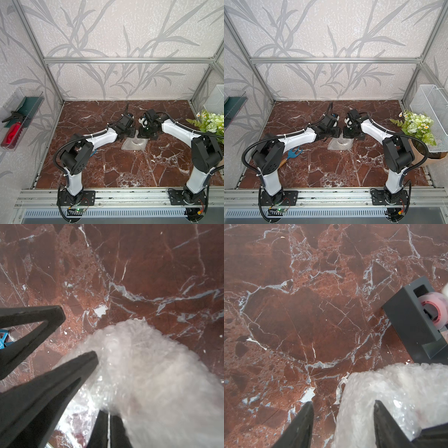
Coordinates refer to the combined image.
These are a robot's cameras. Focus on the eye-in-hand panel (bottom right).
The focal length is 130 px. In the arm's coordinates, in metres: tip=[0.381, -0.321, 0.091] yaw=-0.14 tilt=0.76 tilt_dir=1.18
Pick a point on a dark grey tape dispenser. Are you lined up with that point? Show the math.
Dark grey tape dispenser: pixel (417, 322)
Where the gripper would land if it went straight down: (328, 392)
Error right in the picture: about 0.111 m
Error up in the picture: about 0.086 m
Picture right, in the arm's axes = (cos(yaw), sin(yaw)) = (cos(-0.14), sin(-0.14)) = (0.990, -0.140)
Picture up, in the arm's axes = (-sin(yaw), cos(yaw)) = (0.140, 0.990)
Move = error right * picture right + error up * picture up = 0.111 * (0.990, -0.140) + 0.086 * (0.140, 0.990) = (0.122, 0.070) m
New position = tip + move = (0.381, -0.321) + (0.122, 0.070) = (0.503, -0.251) m
Distance to move = sqrt(0.122^2 + 0.070^2) = 0.141 m
Lined up (within 0.02 m)? 0.141 >= 0.02, so no
